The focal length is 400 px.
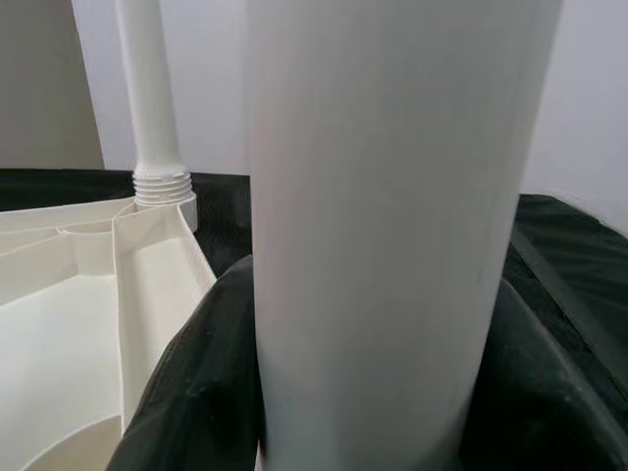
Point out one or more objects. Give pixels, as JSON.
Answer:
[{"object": "leg", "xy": [388, 226]}]

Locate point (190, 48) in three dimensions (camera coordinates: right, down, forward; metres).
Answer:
(-0.158, -0.228, 0.513)

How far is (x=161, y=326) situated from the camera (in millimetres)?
218

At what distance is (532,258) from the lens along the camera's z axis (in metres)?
0.294

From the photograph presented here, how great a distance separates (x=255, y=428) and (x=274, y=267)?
2.8 cm

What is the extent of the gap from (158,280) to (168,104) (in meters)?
0.160

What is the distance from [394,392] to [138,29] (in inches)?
14.00

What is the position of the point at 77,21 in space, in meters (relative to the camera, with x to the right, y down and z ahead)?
(-0.315, -0.271, 0.530)

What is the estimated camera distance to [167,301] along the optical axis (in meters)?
0.242

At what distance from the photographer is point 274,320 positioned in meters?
0.058

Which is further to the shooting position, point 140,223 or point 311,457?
point 140,223

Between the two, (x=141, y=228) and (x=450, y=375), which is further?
(x=141, y=228)

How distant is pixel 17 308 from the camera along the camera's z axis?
24.7 cm

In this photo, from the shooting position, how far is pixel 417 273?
5.3 centimetres

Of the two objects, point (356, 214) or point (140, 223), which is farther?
point (140, 223)

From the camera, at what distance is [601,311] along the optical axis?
0.756 ft

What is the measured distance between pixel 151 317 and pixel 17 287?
10.6cm

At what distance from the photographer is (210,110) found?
1.754ft
